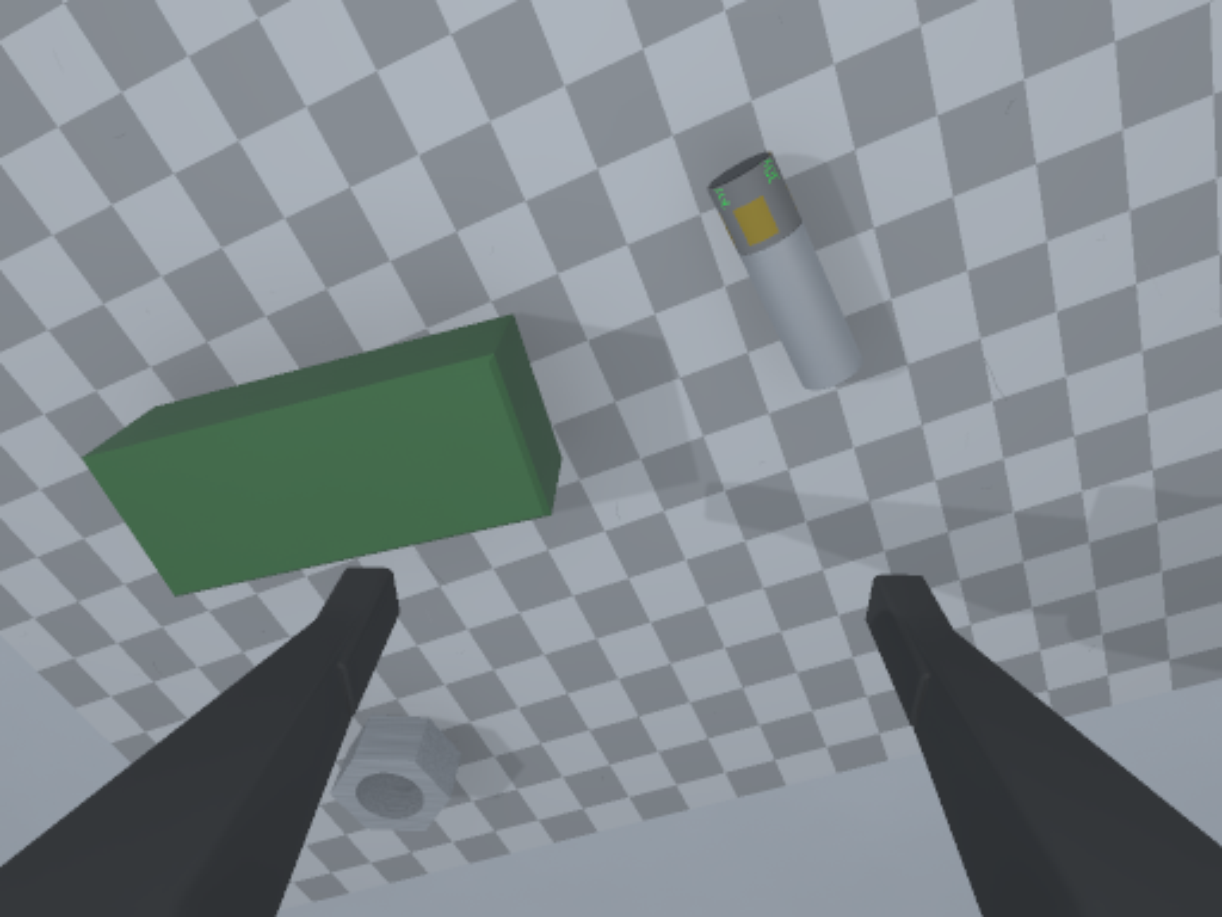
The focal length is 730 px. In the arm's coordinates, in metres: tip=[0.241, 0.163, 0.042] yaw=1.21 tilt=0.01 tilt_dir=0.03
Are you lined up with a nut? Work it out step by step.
Nut: at (404, 755)
Going straight down, the gripper lands at: (631, 450)
Error right in the image ~ -0.067 m
Error up in the image ~ -0.095 m
Image right, in the arm's axes = (cos(yaw), sin(yaw)) = (cos(1.21), sin(1.21)) = (0.353, 0.936)
Image up, in the arm's axes = (-sin(yaw), cos(yaw)) = (-0.936, 0.353)
Move = error right * image right + error up * image up = -0.067 * (0.353, 0.936) + (-0.095) * (-0.936, 0.353) = (0.065, -0.096) m
New position = tip + move = (0.241, 0.163) + (0.065, -0.096) = (0.306, 0.067) m
Length of the move = sqrt(0.065**2 + (-0.096)**2) = 0.116 m
Lined up (within 0.02 m)? 0.116 >= 0.02, so no
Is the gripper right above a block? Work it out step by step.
Block: at (337, 459)
Going straight down, the gripper lands at: (631, 450)
Error right in the image ~ -0.063 m
Error up in the image ~ 0.013 m
Image right, in the arm's axes = (cos(yaw), sin(yaw)) = (cos(1.21), sin(1.21)) = (0.353, 0.936)
Image up, in the arm's axes = (-sin(yaw), cos(yaw)) = (-0.936, 0.353)
Move = error right * image right + error up * image up = -0.063 * (0.353, 0.936) + 0.013 * (-0.936, 0.353) = (-0.034, -0.054) m
New position = tip + move = (0.241, 0.163) + (-0.034, -0.054) = (0.207, 0.109) m
Length of the move = sqrt((-0.034)**2 + (-0.054)**2) = 0.064 m
Lined up (within 0.02 m)? 0.064 >= 0.02, so no
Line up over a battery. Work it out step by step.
Battery: at (786, 271)
Going straight down, the gripper lands at: (631, 450)
Error right in the image ~ 0.031 m
Error up in the image ~ 0.049 m
Image right, in the arm's axes = (cos(yaw), sin(yaw)) = (cos(1.21), sin(1.21)) = (0.353, 0.936)
Image up, in the arm's axes = (-sin(yaw), cos(yaw)) = (-0.936, 0.353)
Move = error right * image right + error up * image up = 0.031 * (0.353, 0.936) + 0.049 * (-0.936, 0.353) = (-0.035, 0.046) m
New position = tip + move = (0.241, 0.163) + (-0.035, 0.046) = (0.206, 0.209) m
Length of the move = sqrt((-0.035)**2 + 0.046**2) = 0.058 m
Lined up before moving (within 0.02 m)? 0.058 >= 0.02, so no
